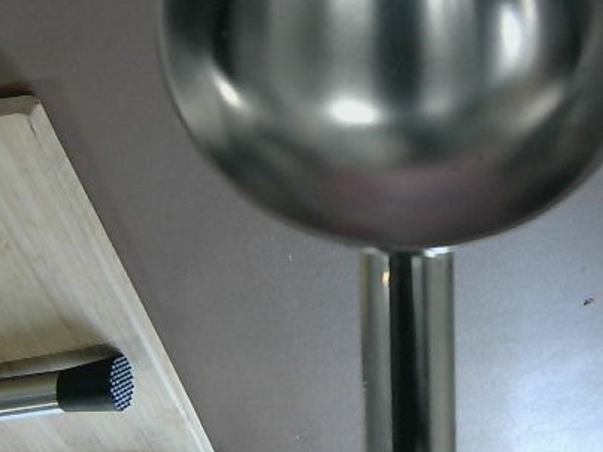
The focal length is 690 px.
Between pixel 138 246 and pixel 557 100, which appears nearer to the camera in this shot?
pixel 557 100

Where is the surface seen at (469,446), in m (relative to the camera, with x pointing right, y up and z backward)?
(0.133, -0.174, -0.546)

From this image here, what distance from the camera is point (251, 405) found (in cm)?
49.4

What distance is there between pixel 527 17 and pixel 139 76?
0.798ft

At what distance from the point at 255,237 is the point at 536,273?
6.70 inches

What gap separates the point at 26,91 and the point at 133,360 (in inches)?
7.09

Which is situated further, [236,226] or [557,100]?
[236,226]

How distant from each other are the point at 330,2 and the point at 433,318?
47 mm

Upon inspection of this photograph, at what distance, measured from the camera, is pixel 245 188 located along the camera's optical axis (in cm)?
11.1

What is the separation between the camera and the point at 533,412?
516mm

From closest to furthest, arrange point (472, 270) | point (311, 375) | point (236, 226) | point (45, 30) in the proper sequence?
point (45, 30), point (236, 226), point (472, 270), point (311, 375)

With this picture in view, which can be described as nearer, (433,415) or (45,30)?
(433,415)

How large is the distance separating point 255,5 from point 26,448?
46.7cm

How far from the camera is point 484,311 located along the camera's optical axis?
0.432 m

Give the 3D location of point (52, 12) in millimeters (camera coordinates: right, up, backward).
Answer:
(-103, 89, -291)

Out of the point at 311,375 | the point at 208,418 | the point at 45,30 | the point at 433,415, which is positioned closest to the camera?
the point at 433,415

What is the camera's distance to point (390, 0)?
0.293ft

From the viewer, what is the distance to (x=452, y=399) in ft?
0.335

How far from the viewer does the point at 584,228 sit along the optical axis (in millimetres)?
385

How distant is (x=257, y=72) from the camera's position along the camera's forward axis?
0.102m

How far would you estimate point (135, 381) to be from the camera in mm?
442

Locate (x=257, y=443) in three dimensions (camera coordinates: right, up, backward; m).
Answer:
(-0.032, -0.163, -0.529)
